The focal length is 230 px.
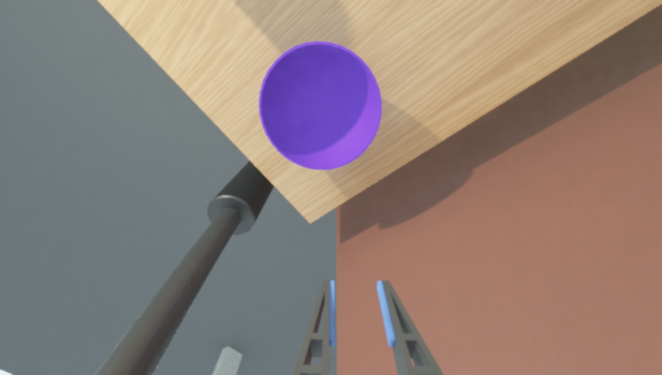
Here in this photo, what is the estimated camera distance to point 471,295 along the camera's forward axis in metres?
0.281

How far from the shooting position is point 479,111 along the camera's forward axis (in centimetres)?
36.2

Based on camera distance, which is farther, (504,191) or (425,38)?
(504,191)

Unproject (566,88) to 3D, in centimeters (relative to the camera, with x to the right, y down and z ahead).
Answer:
(46.0, -19.3, 45.1)

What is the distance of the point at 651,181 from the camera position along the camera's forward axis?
0.833ft

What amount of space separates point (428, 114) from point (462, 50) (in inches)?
3.66

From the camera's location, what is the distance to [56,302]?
1.798m

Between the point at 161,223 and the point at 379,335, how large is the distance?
5.189 feet

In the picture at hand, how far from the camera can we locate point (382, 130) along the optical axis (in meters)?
0.378

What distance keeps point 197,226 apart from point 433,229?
1465 mm

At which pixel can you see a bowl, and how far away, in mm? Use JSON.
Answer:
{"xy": [320, 105], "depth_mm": 358}

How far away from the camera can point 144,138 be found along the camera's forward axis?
118.9 centimetres

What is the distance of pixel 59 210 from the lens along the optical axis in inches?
55.19

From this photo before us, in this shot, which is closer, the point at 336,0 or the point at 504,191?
the point at 336,0

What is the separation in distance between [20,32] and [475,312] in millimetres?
1844

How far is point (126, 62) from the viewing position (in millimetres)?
1031

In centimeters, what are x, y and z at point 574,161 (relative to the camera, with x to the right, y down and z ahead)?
(34.6, -3.7, 32.8)

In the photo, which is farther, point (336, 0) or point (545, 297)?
point (336, 0)
